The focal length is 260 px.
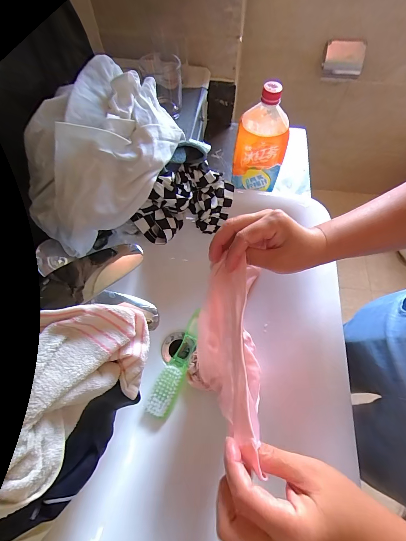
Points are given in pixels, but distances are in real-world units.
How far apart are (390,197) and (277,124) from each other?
27.9cm

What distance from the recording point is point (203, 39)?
61.7 cm

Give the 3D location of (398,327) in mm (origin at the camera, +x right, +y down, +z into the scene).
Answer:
(274, 80, 368)

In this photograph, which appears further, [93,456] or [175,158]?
[175,158]

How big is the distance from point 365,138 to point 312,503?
142.4cm

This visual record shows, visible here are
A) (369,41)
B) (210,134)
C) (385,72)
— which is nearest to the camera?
(210,134)

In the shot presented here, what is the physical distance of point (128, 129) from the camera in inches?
13.12

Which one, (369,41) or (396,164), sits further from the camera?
(396,164)

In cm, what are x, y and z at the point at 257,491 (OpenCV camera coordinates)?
(3.8, 15.5, 18.5)

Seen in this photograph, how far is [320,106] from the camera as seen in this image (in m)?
1.030

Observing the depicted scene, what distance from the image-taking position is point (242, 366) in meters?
0.239

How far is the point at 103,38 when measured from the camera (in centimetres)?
75.2

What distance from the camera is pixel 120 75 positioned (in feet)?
1.137

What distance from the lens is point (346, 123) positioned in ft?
3.681

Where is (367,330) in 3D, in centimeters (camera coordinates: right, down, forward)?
(27.3, 10.0, 43.5)

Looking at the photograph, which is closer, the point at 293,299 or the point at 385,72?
the point at 293,299

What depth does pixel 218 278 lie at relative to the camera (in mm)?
302

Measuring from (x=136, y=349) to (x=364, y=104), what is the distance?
1291 mm

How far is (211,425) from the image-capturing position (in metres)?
0.416

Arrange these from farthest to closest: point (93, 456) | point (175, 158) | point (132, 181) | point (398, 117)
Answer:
point (398, 117) > point (175, 158) > point (132, 181) > point (93, 456)

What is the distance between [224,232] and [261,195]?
0.738 ft

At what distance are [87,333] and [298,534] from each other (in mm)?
225

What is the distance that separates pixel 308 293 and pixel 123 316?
0.279 meters
